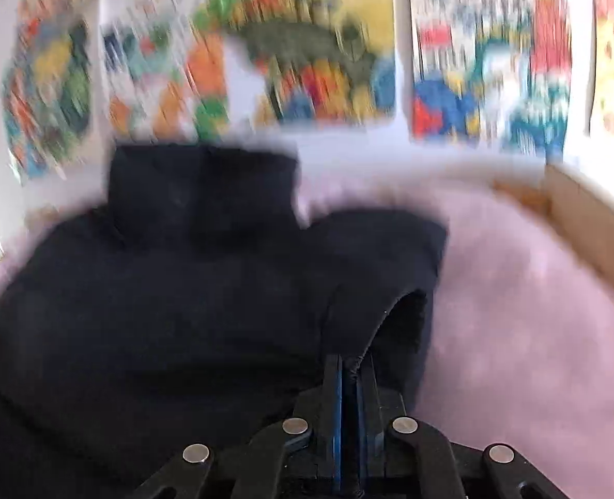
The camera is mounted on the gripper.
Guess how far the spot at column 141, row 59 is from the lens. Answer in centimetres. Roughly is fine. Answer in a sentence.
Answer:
I'd say 47 cm.
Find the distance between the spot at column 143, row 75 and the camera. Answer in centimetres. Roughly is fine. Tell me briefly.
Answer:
About 48 cm from the camera.
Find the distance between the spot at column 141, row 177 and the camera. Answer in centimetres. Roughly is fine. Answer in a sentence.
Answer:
I'd say 32 cm.
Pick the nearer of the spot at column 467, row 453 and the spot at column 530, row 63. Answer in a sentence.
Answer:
That would be the spot at column 467, row 453.
